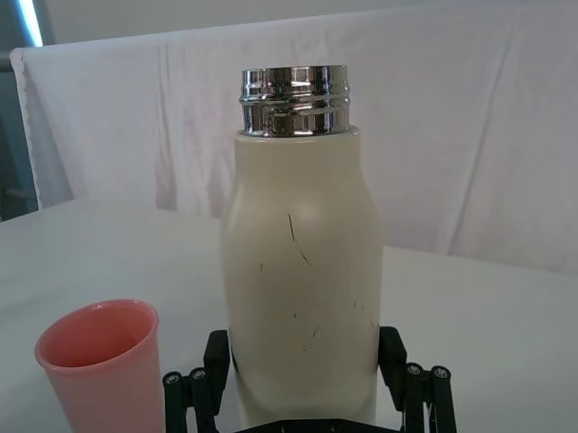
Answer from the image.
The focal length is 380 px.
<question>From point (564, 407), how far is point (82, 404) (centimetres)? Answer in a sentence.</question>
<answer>A string stretched from point (564, 407) to point (82, 404) would measure 31.5 centimetres.</answer>
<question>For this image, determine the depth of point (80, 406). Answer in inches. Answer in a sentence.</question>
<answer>Along the camera's viewing axis, point (80, 406) is 8.1 inches out.</answer>
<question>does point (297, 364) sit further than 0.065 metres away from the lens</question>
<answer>yes</answer>
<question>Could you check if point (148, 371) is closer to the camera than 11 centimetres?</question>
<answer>no</answer>
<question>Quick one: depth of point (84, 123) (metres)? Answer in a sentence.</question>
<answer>Looking through the camera, point (84, 123) is about 0.785 metres away.</answer>
